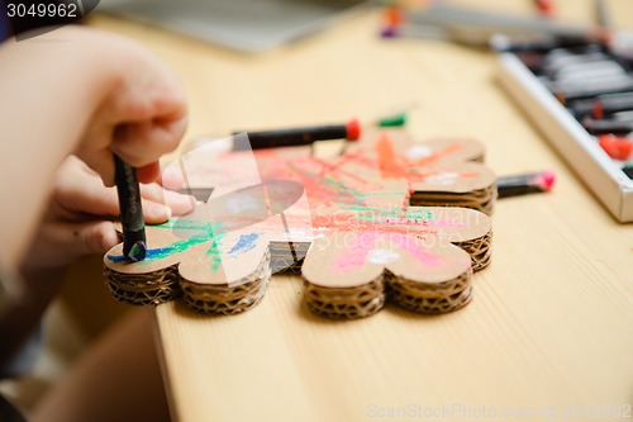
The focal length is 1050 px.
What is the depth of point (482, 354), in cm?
48.8
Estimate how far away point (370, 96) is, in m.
0.762
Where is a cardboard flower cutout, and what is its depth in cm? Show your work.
Location: (320, 230)
Opposite edges: (108, 252), (491, 207)
Size in pixels = √((491 - 108)² + (252 - 207)²) = 386 px
Actual size ≈ 20.0 cm
Distance from the camera = focal length × actual size / size in pixels = 1050 × 20.0 / 386 = 54.4 cm
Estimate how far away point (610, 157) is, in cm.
60.7
